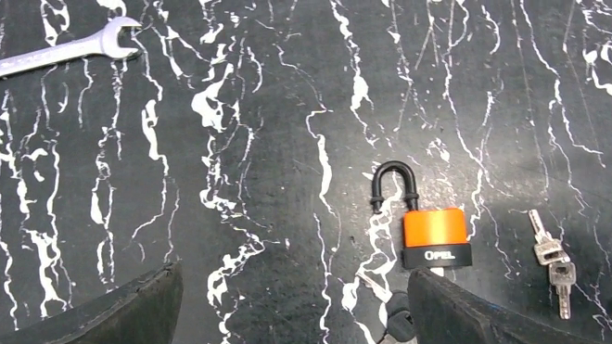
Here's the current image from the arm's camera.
> Nudge the wrench near 100,44 a little leftward in the picture: are the black shackle near 395,166 and the wrench near 100,44 then closer together or further apart?
further apart
> Scanning the photo from top to bottom, do you reach the padlock near 436,248 before the black shackle near 395,166?
no
> Swiping on a touchscreen showing this image from the padlock near 436,248 straight over to the wrench near 100,44, would the swipe go right or left?
left
> Suppose two grippers wait at opposite side edges of the image. Which one, right or left, has the shorter reach to the padlock near 436,248?
right
